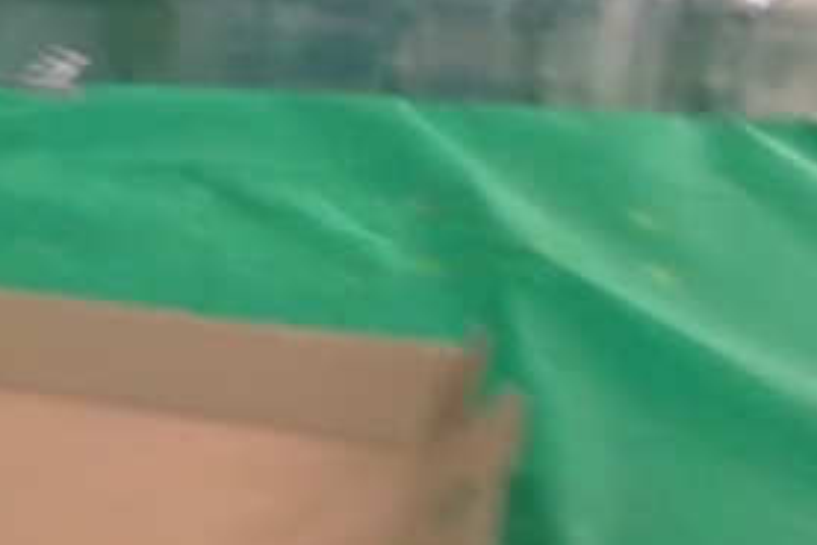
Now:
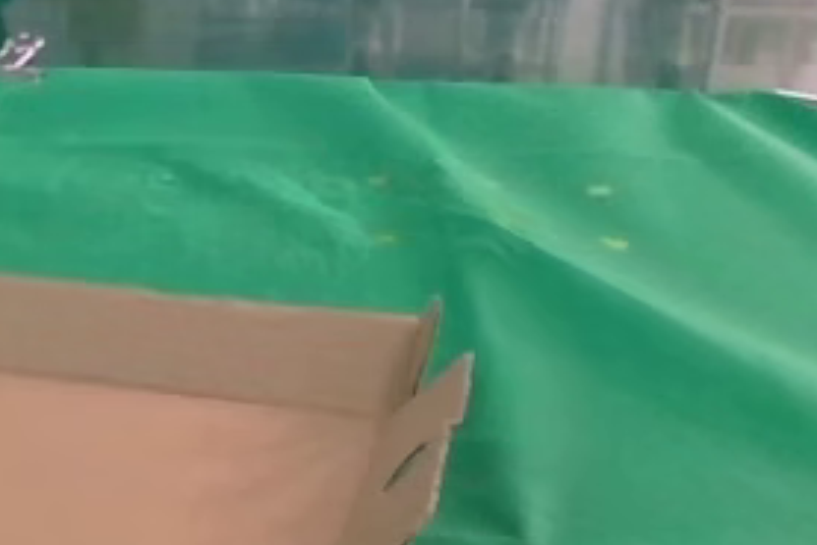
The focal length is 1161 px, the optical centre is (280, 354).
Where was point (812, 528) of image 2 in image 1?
out of view
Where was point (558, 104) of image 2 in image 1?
[600, 130]
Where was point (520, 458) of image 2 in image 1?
[564, 494]
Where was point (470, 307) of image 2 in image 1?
[512, 337]
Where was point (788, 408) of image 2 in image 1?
out of view
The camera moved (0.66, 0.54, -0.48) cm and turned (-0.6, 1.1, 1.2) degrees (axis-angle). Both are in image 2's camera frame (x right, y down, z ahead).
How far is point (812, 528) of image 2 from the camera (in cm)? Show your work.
Same point in image 1: out of view, so can't triangulate
Depth ≈ 37.0 cm
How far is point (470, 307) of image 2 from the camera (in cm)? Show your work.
Same point in image 1: (512, 337)
Lens distortion: small
Without the rotation = (512, 337) rotated by (0.6, -1.1, -1.2) degrees = (488, 320)
Parallax in x = 488 - 470 = 18 px
Pixels from centre = 488 - 280 = 208 px
Depth = (focal length * move right - pixels from centre * move ahead) / parallax = (1161 * 0.66 - 208 * (-0.48)) / 18 = (766.26 - (-99.84)) / 18 = 866.1 / 18 = 48.1 cm
